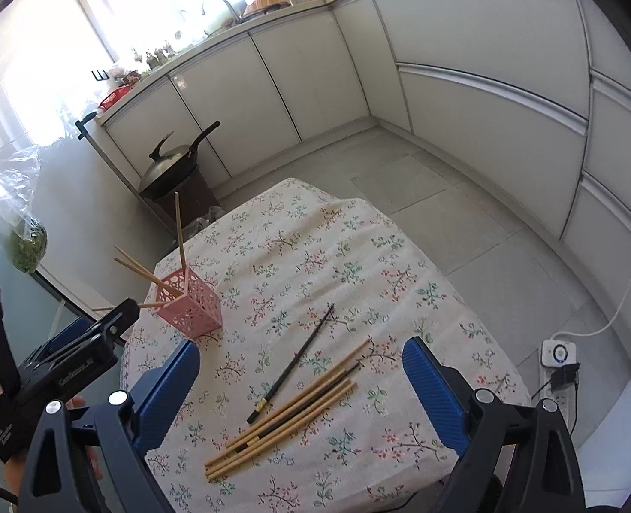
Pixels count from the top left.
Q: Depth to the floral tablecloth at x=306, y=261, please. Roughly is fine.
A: ~45 centimetres
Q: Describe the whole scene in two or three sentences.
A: A table covered with a floral cloth holds a group of light and dark chopsticks beside a pink holder with more sticks in it. Black gripper jaws with blue pads reach in from the edges of the view. Behind the table are pale cabinets, a grey tiled floor and a dark pan with a lid.
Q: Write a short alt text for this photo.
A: Chopsticks and a pink holder on a flowery tablecloth, with blue-padded grippers at the edges.
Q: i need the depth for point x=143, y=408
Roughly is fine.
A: ~6 centimetres
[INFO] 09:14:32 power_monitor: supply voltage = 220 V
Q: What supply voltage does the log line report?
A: 220 V
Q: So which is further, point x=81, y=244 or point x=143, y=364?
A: Point x=81, y=244
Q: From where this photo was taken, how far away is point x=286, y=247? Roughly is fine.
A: ~49 centimetres
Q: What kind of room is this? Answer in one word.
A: Kitchen
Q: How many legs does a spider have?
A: A spider has eight legs.
